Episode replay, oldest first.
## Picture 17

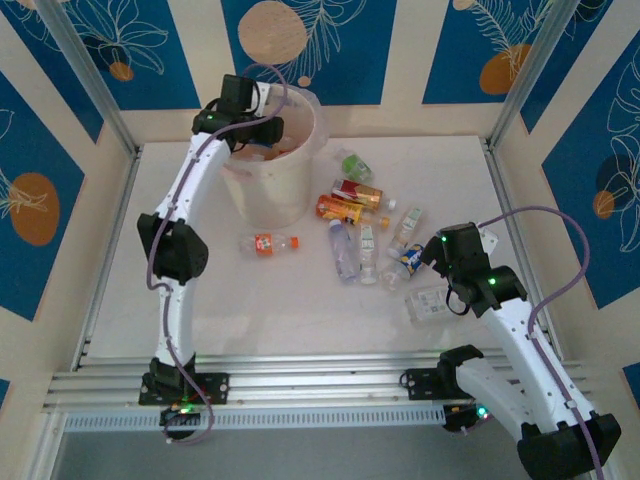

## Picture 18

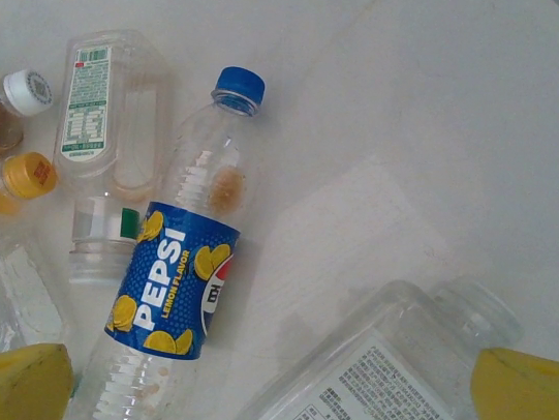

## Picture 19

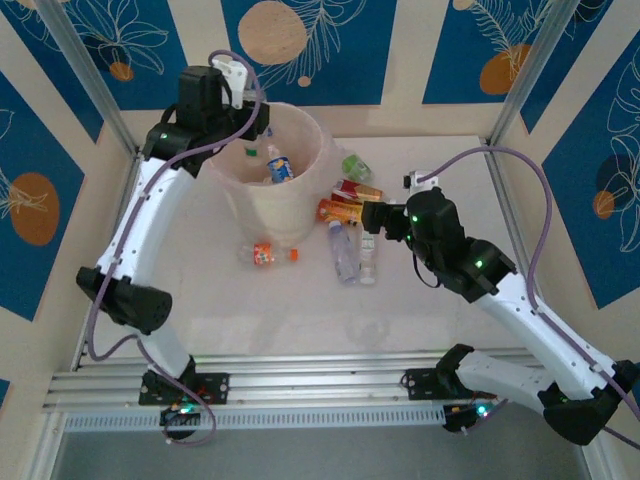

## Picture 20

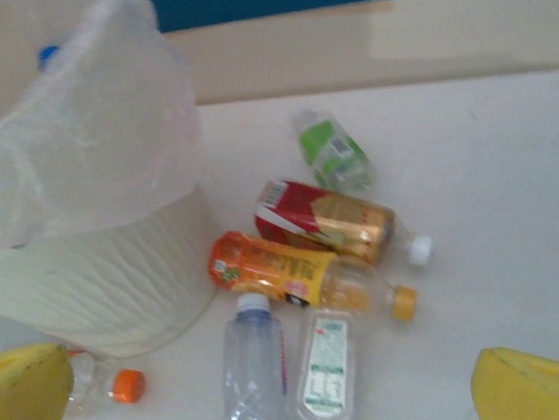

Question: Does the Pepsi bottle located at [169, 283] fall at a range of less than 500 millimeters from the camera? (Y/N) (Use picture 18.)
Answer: Y

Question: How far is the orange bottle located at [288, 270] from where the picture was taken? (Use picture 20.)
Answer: 389 millimeters from the camera.

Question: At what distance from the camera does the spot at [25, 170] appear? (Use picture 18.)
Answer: Depth: 259 millimeters.

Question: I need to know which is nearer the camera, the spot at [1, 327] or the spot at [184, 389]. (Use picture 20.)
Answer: The closer one is the spot at [184, 389].

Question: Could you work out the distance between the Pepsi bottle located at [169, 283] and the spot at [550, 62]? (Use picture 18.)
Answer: Roughly 262 millimeters.

